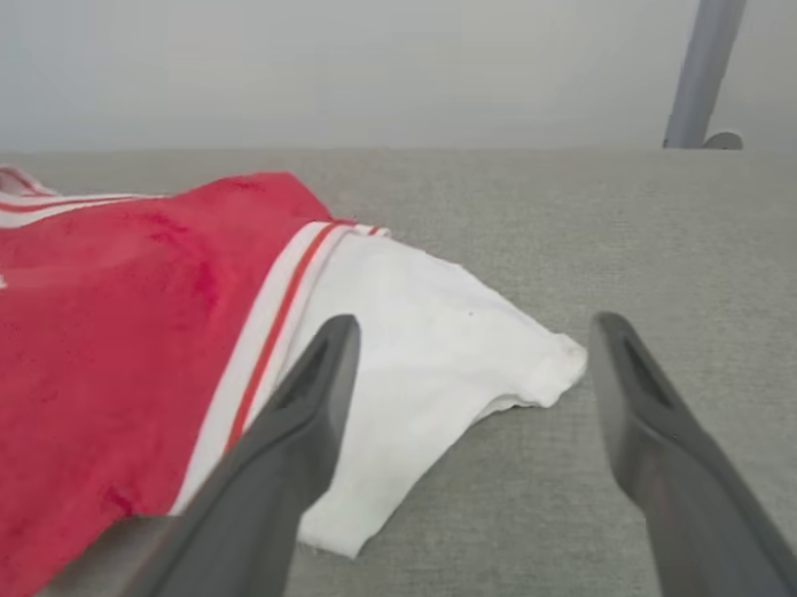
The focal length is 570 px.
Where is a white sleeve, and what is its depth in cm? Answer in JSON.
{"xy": [465, 361], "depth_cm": 20.6}
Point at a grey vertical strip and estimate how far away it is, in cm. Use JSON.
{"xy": [719, 6], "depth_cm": 48.7}
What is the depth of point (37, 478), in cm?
14.6
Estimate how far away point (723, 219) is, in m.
0.305
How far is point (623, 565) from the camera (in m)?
0.174
